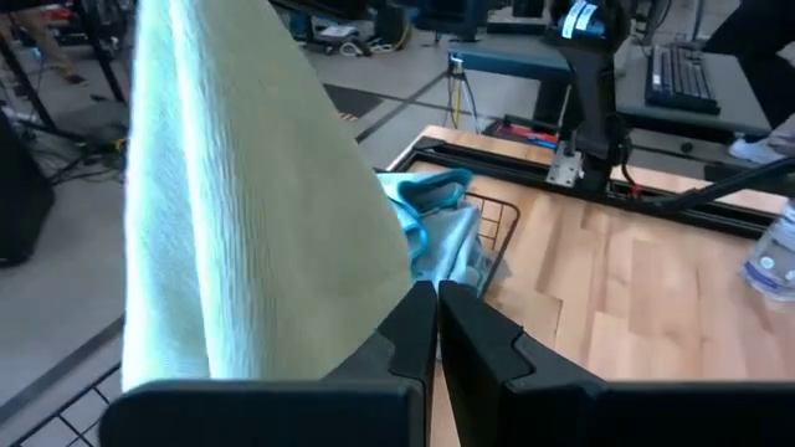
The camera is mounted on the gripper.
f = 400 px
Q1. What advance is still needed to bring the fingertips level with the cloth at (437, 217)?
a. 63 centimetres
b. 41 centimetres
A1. b

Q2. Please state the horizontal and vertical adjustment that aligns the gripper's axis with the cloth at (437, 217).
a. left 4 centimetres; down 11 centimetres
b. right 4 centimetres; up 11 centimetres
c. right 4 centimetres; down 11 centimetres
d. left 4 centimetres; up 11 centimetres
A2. c

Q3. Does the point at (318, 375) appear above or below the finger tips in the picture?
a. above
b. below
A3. b

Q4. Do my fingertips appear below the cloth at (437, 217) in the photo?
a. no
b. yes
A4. b

